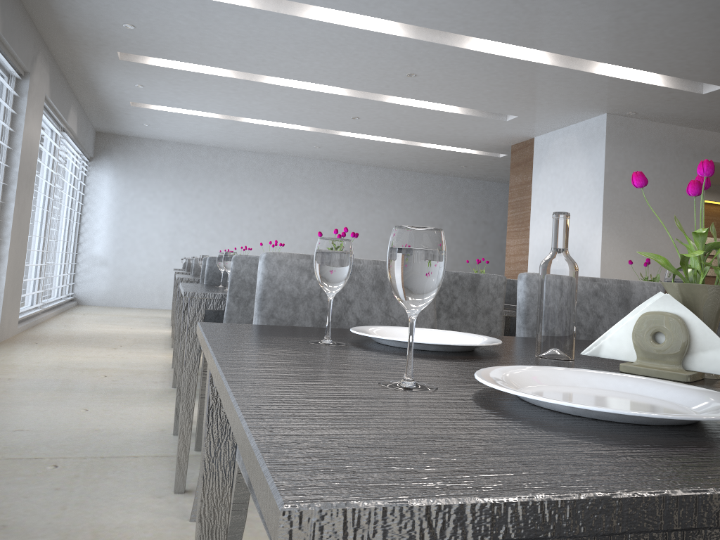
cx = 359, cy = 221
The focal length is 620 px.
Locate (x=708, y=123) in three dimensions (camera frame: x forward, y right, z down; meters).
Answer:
(6.29, 3.53, -0.99)

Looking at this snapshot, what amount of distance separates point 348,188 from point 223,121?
2874 mm

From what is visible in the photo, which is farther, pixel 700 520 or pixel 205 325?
pixel 205 325

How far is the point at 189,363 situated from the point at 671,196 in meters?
5.80

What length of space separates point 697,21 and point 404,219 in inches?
261

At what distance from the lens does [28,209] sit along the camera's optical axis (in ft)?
17.4

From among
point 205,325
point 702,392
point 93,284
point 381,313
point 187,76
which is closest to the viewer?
point 702,392

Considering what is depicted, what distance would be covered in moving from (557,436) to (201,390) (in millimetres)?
2226

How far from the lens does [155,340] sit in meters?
5.58

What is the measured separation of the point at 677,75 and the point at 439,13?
7.23 ft

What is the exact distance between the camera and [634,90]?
5.44 meters

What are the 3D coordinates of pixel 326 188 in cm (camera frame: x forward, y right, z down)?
(1000, -54, -52)

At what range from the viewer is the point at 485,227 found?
425 inches

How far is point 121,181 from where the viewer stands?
910 cm

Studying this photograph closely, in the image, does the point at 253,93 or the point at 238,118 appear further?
the point at 238,118

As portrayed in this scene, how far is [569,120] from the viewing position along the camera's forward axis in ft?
21.5

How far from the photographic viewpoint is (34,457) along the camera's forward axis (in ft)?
7.22

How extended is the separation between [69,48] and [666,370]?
5.78m

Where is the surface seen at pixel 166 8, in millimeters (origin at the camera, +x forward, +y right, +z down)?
(4400, -1366, -1508)

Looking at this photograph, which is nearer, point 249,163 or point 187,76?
point 187,76

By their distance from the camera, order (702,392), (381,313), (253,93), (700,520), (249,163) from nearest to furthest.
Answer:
(700,520)
(702,392)
(381,313)
(253,93)
(249,163)

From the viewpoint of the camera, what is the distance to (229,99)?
672 cm

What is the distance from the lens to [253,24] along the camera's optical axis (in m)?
4.58
